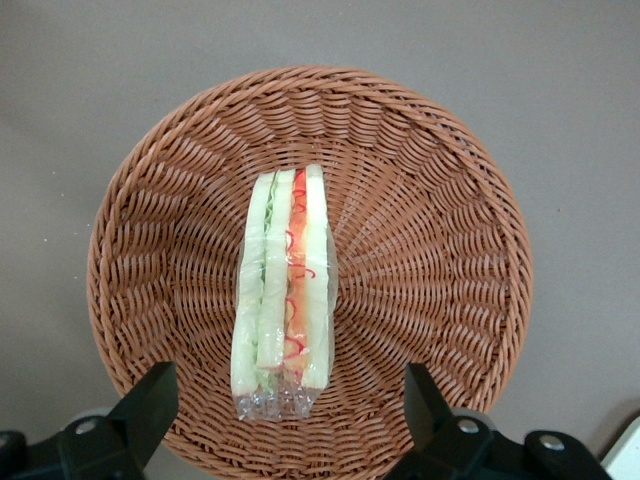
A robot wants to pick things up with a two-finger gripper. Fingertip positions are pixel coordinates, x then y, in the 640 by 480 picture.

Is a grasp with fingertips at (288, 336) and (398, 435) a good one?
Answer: No

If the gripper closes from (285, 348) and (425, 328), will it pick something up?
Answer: No

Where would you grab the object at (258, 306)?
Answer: [[214, 329], [354, 302]]

